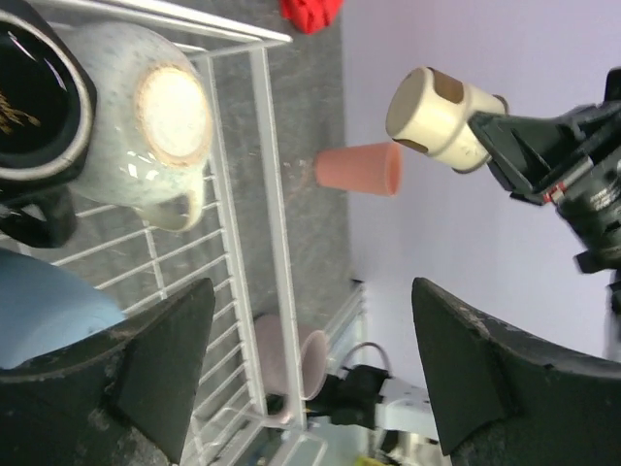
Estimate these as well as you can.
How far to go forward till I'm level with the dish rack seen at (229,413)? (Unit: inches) Estimated 1.9 in.
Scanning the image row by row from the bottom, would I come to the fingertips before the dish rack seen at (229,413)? No.
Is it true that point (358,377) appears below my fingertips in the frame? Yes.
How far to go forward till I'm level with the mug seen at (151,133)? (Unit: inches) Estimated 2.9 in.
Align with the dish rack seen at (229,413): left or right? Left for the dish rack seen at (229,413).
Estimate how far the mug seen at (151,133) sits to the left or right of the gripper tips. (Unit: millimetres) Roughly 77 mm to the left.
